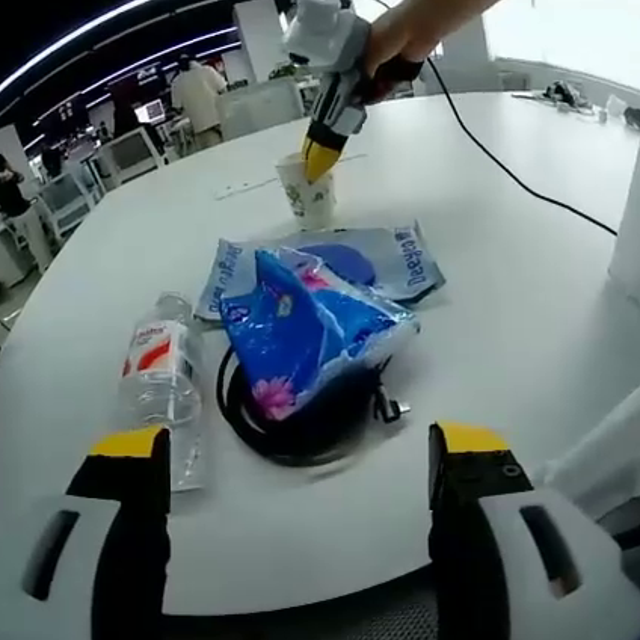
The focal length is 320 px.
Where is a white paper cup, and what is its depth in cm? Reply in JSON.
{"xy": [311, 201], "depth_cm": 35.8}
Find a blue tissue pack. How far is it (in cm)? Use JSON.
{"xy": [308, 326], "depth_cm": 20.0}
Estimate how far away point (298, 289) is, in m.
0.222
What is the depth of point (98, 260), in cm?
50.2
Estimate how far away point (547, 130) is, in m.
0.555
